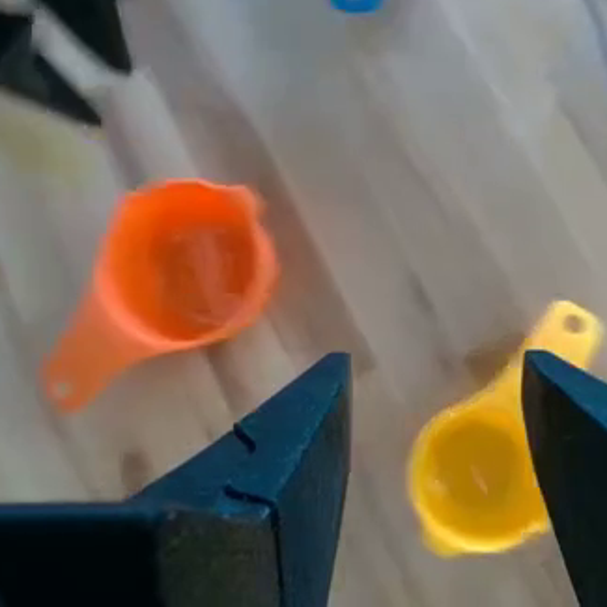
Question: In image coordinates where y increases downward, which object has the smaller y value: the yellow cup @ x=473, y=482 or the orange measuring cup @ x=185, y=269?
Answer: The orange measuring cup.

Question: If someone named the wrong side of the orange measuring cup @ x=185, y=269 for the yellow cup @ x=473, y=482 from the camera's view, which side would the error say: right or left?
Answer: Left.

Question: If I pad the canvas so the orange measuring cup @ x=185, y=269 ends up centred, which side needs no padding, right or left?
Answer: Right.

